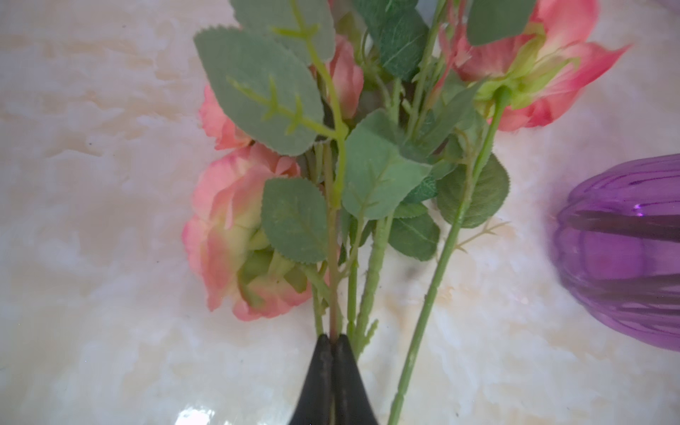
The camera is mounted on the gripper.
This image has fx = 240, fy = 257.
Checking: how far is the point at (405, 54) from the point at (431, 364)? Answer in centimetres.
16.4 cm.
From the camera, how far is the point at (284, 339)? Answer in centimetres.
13.6 cm.
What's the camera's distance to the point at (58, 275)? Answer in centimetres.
12.4 cm.
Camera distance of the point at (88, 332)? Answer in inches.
4.8 in.
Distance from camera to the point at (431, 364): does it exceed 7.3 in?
No.
